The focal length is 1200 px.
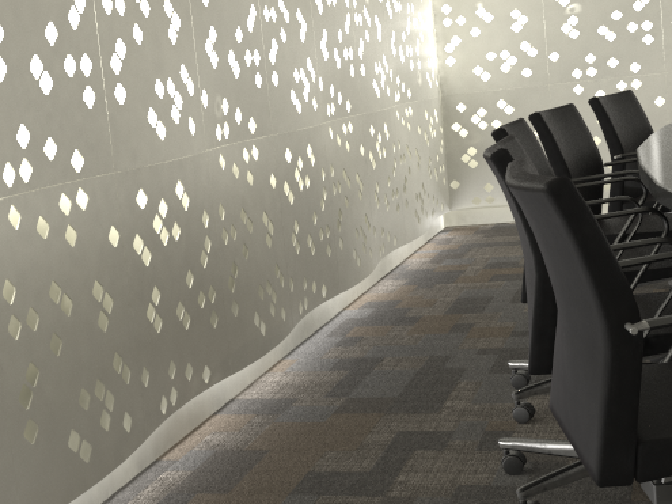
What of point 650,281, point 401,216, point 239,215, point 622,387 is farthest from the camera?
point 401,216

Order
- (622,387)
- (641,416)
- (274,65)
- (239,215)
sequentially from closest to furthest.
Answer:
(622,387)
(641,416)
(239,215)
(274,65)

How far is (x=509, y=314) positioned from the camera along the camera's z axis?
4.45 metres

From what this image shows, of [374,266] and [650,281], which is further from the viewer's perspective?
[374,266]

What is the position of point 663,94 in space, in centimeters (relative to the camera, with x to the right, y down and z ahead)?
(172, -83, 647)

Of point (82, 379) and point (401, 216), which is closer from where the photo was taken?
point (82, 379)

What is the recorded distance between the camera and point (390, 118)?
5512 mm

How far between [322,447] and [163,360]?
0.46 m

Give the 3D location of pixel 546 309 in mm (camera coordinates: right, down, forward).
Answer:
(403, 109, 2356)

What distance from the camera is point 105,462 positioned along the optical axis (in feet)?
8.69

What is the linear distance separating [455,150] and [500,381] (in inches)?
133

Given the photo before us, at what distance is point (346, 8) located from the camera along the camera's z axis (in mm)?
4924

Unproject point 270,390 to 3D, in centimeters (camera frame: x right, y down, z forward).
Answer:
(-20, 42, 368)

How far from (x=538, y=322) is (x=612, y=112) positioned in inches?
89.3

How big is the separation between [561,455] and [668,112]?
165 inches

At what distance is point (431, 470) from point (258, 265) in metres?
1.12

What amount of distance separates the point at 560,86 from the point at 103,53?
13.8ft

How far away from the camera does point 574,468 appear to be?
2502 mm

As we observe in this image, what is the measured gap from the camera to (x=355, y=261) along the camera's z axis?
478 centimetres

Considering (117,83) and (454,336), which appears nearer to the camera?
(117,83)

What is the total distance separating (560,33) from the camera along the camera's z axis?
6555 millimetres

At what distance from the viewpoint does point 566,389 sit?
1.93m

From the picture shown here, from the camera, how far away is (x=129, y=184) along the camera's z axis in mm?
2873
